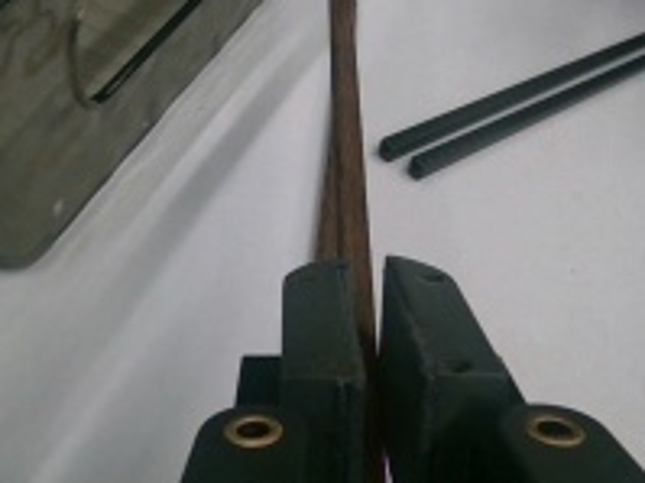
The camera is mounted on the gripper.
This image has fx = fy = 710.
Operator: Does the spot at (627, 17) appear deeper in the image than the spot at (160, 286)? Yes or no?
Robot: Yes
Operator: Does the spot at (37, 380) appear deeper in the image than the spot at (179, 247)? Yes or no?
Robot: No
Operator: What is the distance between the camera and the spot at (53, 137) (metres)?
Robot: About 0.167 metres
